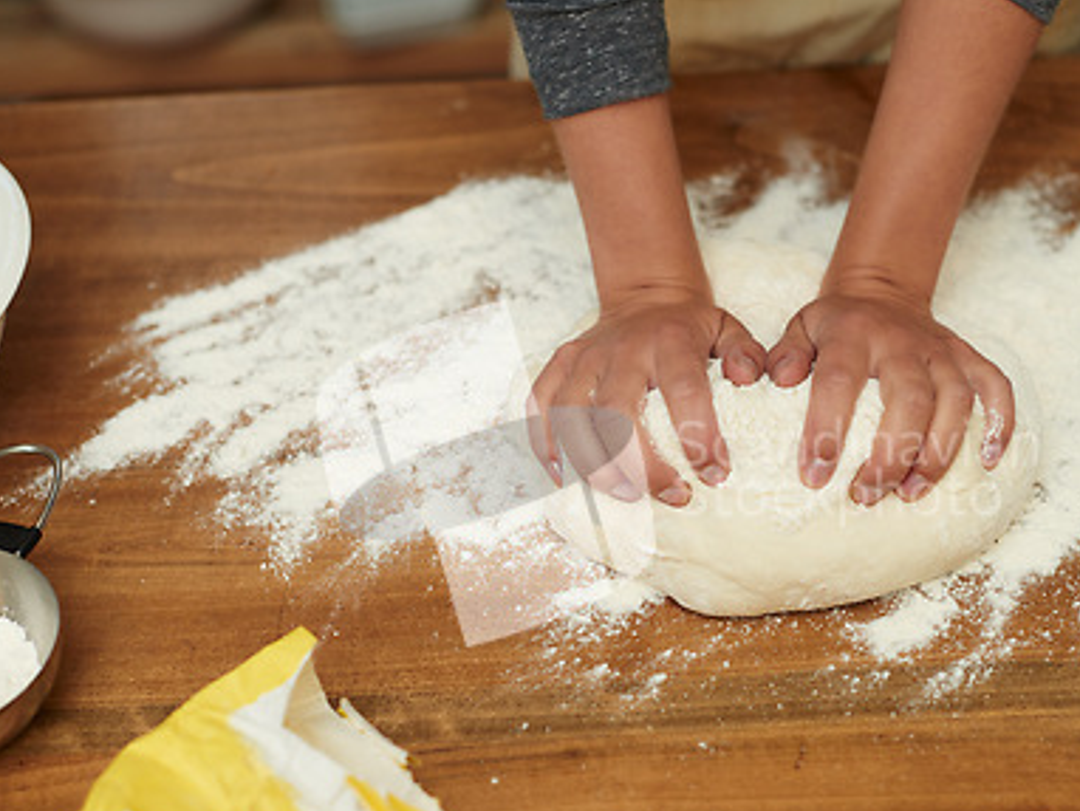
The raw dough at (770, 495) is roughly 25.0 cm across.
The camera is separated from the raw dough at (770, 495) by 93.4 cm.
